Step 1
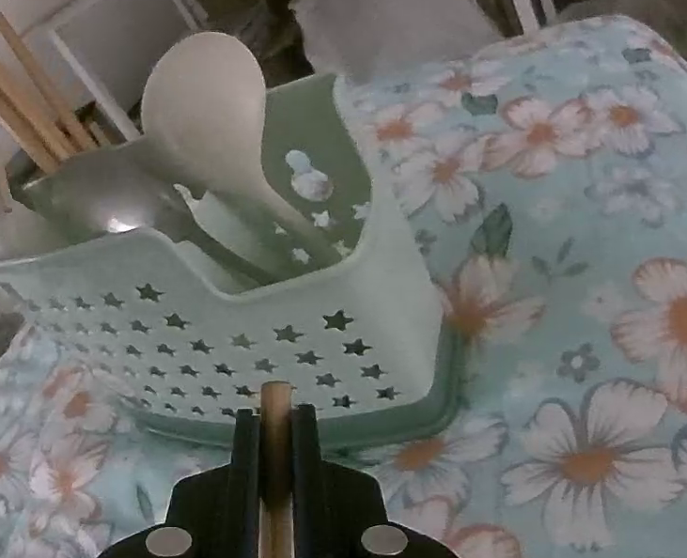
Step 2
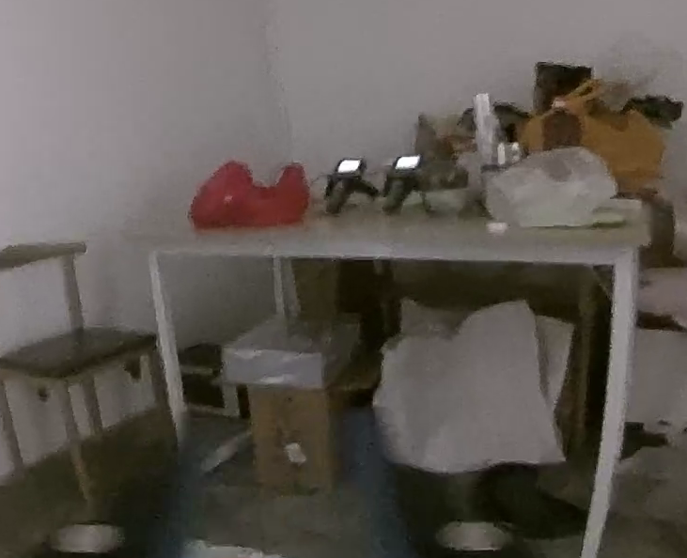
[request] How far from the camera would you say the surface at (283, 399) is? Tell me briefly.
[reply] 57.0 inches, roughly.
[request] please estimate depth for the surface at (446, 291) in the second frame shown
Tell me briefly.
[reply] I'd say 79.6 inches.
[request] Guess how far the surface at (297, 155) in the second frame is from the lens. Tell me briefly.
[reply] About 100.1 inches.
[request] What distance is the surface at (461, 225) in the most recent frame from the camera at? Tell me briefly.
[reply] About 42.6 inches.
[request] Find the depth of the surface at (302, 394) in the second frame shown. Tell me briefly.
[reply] Around 56.2 inches.
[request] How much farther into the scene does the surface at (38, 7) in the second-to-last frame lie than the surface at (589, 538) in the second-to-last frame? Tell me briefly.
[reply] Roughly 63.2 inches farther from the camera.
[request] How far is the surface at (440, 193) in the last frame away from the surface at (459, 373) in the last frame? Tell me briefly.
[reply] Close to 19.9 inches.
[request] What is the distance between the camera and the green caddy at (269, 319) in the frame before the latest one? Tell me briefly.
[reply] 7.5 inches or so.
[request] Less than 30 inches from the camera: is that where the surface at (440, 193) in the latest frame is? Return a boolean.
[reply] False
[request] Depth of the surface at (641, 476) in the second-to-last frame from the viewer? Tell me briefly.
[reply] That's 6.8 inches.
